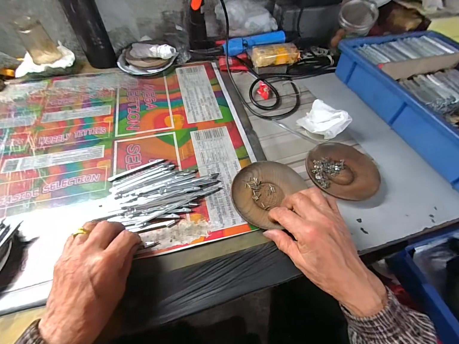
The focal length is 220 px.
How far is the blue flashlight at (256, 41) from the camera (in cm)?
54.5
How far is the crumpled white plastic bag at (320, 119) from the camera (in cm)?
43.0
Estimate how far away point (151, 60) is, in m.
0.526
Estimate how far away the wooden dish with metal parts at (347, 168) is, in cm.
37.3
